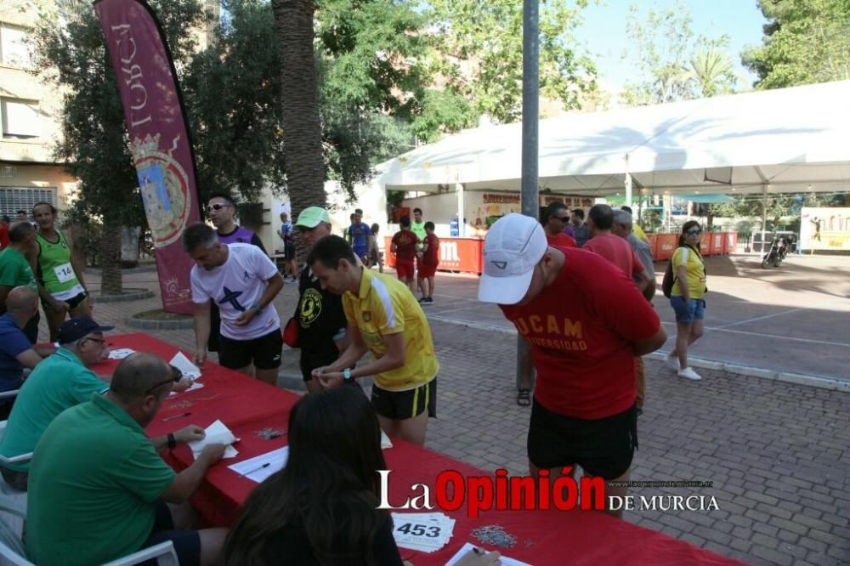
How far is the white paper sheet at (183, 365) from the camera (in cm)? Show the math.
Edge pixels: (174, 355), (199, 378)
True size ≈ 23.0 cm
Size in the image = √((199 − 174)² + (378 − 355)²) = 34 px
Focal length ≈ 560 px
Distance from the camera = focal length × true size / size in the image = 560 × 23.0 / 34 = 378.8 cm
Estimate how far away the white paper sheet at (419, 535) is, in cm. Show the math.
Edge pixels: (393, 533), (453, 532)
True size ≈ 20.6 cm
Size in the image = √((453 − 393)² + (533 − 532)²) = 60 px
Distance from the camera = focal length × true size / size in the image = 560 × 20.6 / 60 = 192.3 cm
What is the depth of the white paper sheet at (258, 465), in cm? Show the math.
Edge pixels: (228, 467), (287, 447)
True size ≈ 27.7 cm
Size in the image = √((287 − 228)² + (467 − 447)²) = 62 px
Distance from the camera = focal length × true size / size in the image = 560 × 27.7 / 62 = 250.2 cm
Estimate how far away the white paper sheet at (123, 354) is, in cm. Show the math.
Edge pixels: (108, 356), (135, 352)
True size ≈ 23.2 cm
Size in the image = √((135 − 108)² + (356 − 352)²) = 27 px
Distance from the camera = focal length × true size / size in the image = 560 × 23.2 / 27 = 481.2 cm
